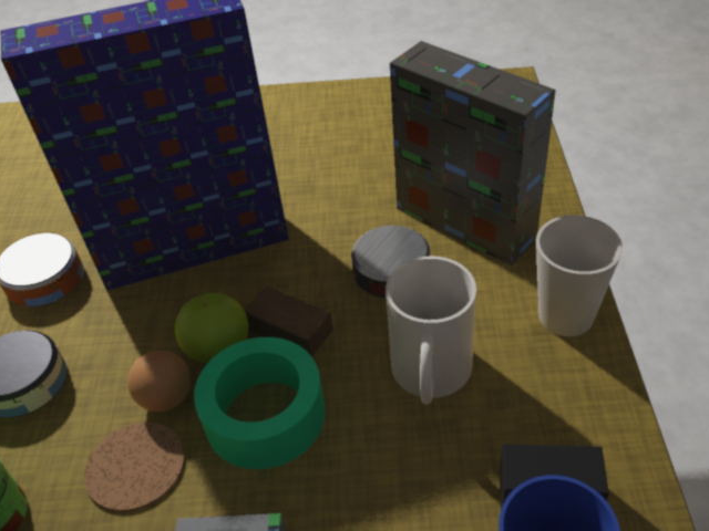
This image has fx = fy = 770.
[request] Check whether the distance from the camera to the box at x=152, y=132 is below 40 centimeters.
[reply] No
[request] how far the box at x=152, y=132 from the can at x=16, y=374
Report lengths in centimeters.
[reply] Approx. 26.2 centimeters
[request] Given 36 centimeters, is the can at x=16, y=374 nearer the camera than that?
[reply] No
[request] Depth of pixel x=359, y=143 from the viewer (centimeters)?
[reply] Approx. 101.7 centimeters
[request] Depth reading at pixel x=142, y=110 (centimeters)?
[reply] Approx. 72.8 centimeters
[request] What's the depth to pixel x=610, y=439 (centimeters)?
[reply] Approx. 68.1 centimeters
